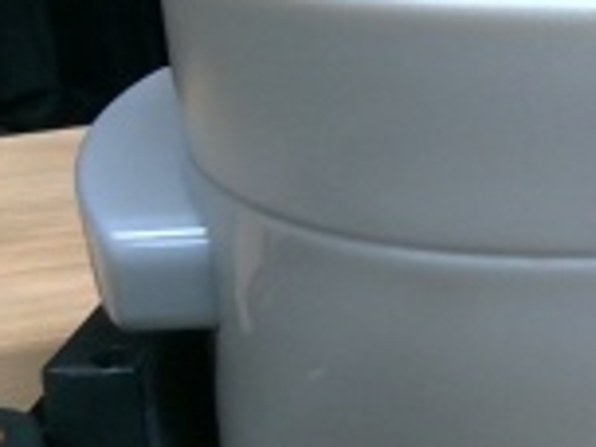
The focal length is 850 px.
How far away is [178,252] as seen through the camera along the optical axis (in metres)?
0.07

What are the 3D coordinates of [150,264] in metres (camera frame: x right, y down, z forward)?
(-0.011, 0.003, 0.066)

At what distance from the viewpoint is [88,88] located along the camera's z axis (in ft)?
6.27

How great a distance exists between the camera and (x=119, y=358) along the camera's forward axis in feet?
0.25

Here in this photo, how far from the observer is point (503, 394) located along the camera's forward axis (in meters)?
0.05

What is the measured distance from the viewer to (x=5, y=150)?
16.43 inches

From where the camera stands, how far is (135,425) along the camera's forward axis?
7.5 cm

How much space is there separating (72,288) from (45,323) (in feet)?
0.07

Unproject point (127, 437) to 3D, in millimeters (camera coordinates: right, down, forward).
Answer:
(-14, 18, 76)

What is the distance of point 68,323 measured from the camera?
28.9 cm

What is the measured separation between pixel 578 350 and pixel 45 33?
1.93 metres

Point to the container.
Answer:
[582, 241]

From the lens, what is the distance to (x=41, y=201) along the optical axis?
369 millimetres
